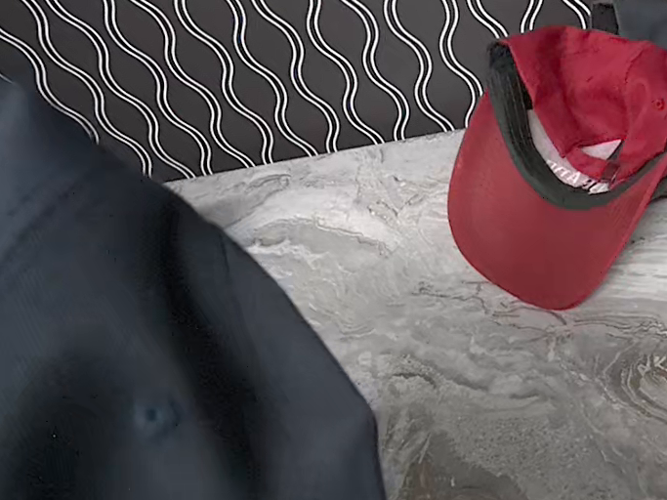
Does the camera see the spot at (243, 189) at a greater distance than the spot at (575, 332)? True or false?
True
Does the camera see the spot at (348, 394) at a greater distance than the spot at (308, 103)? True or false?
False
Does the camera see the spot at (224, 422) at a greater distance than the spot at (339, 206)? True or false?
False
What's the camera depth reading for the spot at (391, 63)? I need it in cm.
~70.1 centimeters
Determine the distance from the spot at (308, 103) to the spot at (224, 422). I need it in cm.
~62.1 centimeters
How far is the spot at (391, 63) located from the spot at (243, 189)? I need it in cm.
~21.1 centimeters
